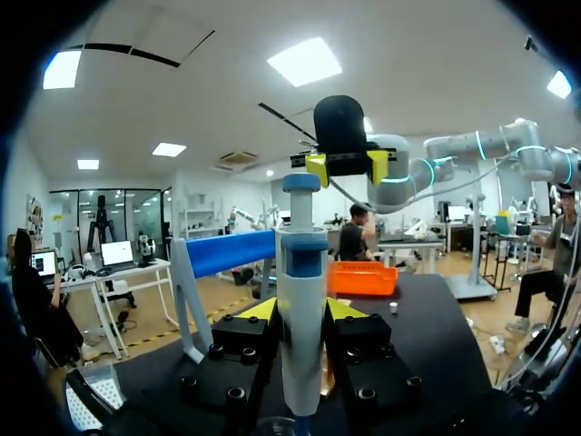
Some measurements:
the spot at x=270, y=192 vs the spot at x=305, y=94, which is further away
the spot at x=270, y=192
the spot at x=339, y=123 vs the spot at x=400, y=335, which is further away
the spot at x=400, y=335
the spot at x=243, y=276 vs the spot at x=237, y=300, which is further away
the spot at x=237, y=300
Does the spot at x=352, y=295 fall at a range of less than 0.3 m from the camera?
no
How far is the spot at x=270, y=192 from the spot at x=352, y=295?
about 6.39 m
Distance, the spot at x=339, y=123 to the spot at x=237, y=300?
about 2.67 m
